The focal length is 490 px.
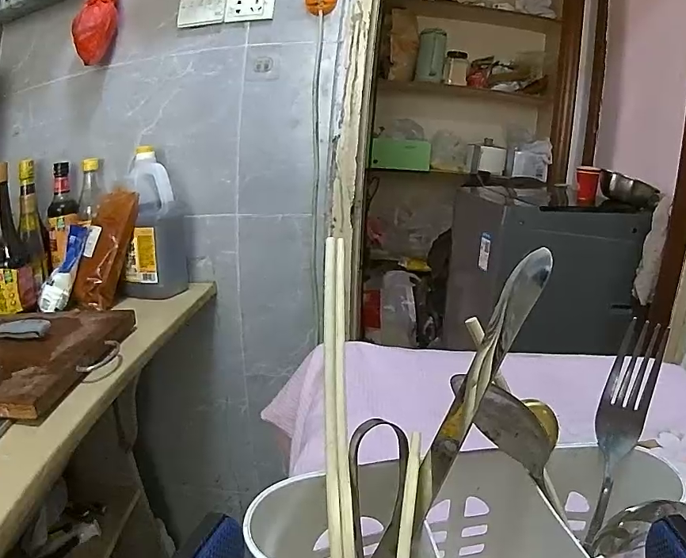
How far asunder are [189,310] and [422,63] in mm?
1638

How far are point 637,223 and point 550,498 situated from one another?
1.23 metres

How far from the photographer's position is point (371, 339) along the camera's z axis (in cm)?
182.3

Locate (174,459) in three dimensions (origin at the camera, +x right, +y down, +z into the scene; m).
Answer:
(-0.388, 0.374, 0.987)

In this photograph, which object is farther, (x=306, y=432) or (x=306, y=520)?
(x=306, y=432)

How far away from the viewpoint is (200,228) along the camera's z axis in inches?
33.55

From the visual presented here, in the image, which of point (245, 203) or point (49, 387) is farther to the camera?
point (245, 203)

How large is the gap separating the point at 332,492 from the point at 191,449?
90.3 centimetres

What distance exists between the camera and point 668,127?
118.1cm

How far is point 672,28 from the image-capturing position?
3.639ft

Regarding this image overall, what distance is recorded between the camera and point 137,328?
2.190 feet

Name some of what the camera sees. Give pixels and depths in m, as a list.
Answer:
- counter [58, 414]: 0.441 m

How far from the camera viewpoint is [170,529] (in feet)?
3.43

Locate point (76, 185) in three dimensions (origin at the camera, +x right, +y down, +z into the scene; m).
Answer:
(-0.521, -0.202, 0.838)

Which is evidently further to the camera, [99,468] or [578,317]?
[578,317]

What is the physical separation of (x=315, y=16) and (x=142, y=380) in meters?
0.75

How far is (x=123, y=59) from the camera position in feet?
2.55

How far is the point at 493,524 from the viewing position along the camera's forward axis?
8.22 inches
